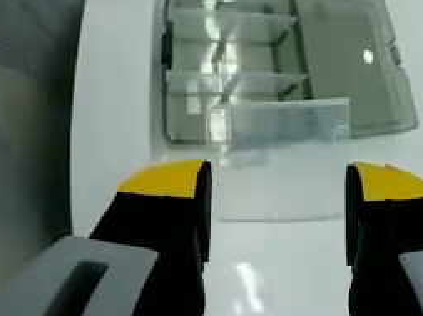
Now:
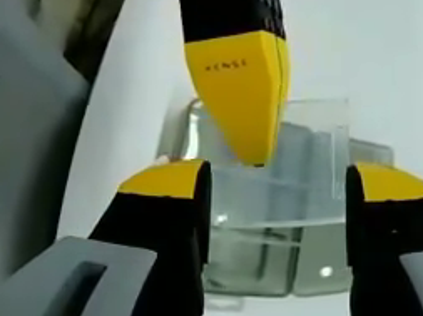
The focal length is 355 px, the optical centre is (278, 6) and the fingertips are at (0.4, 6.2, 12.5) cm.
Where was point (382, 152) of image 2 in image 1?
out of view
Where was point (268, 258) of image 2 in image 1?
[286, 119]
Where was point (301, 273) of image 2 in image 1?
[322, 125]
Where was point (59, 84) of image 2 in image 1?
out of view
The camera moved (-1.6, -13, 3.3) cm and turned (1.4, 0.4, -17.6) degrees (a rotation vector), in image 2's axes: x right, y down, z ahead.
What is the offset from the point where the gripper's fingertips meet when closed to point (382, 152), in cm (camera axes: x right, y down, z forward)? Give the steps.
In image 1: out of view, so can't triangulate
Depth ≈ 35.1 cm
Right of the camera ≈ 11.3 cm
Down from the camera ≈ 15.9 cm
Offset = (right, down, depth) - fingertips = (11.3, 15.9, 35.1) - (0.4, 6.2, 12.5) = (10.9, 9.7, 22.6) cm
Is that point where the fingertips would close? no
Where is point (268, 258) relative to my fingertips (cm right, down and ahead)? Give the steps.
In image 1: (286, 119)
Lens distortion: too large to triangulate
Depth ≈ 26.8 cm
Right of the camera ≈ -0.9 cm
Down from the camera ≈ 23.2 cm
Offset = (right, down, depth) - fingertips = (-0.9, 23.2, 26.8) - (0.4, 6.2, 12.5) = (-1.3, 17.0, 14.3) cm
Is that point where the fingertips would close? no
